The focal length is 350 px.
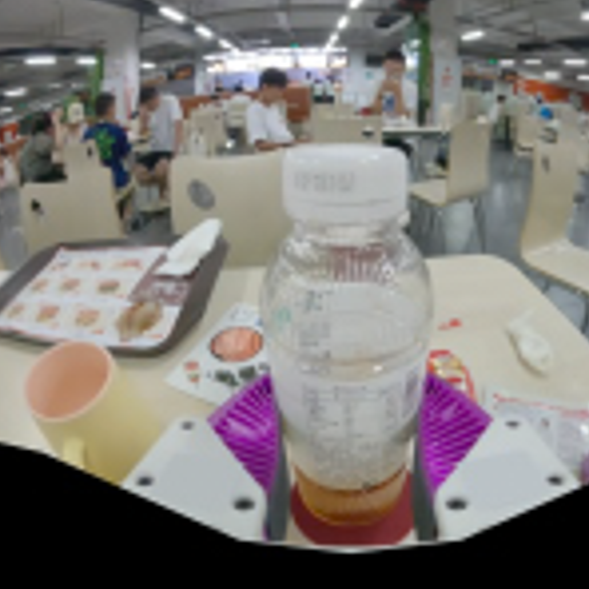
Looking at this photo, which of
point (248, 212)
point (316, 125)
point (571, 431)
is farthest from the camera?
point (316, 125)

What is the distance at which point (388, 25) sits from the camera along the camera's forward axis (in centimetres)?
571.4

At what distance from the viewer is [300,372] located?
9.9cm

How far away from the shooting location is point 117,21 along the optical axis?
473.7cm

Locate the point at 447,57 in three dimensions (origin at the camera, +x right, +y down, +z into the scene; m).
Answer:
(2.886, -4.584, 5.150)

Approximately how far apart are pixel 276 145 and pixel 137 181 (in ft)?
4.854

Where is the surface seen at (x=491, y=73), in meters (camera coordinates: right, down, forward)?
(4.228, -4.774, 5.581)

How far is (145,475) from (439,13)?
7626mm

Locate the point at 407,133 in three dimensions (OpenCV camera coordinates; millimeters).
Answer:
(677, -976, 1876)

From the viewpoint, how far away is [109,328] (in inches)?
15.12

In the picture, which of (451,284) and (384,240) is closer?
(384,240)

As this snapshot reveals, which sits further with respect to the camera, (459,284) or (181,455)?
(459,284)

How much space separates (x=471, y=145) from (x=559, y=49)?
6866 mm

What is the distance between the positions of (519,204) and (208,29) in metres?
7.036

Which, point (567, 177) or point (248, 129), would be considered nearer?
point (567, 177)

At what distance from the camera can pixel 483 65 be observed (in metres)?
5.634

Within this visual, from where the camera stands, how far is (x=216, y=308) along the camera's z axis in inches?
16.75

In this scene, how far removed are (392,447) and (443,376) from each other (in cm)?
21.0

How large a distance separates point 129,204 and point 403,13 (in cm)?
674.4

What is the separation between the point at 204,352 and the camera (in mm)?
359

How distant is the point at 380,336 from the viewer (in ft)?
0.295

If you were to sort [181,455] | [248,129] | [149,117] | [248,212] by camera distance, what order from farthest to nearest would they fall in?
[149,117]
[248,129]
[248,212]
[181,455]

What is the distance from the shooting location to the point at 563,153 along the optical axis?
37.47 inches
